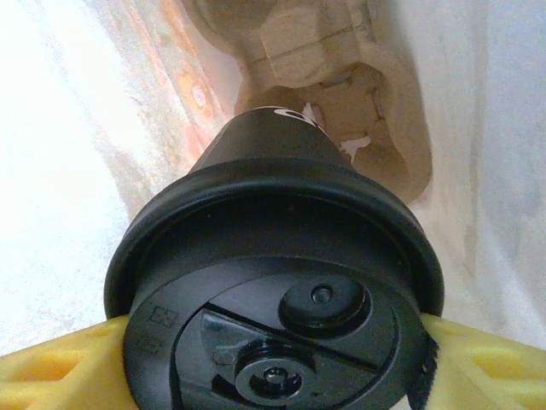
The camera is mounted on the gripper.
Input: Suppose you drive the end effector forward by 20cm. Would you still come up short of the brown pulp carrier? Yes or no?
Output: no
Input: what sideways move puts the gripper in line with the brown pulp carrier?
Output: right 4.5cm
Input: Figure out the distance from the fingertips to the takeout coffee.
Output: 4.1cm
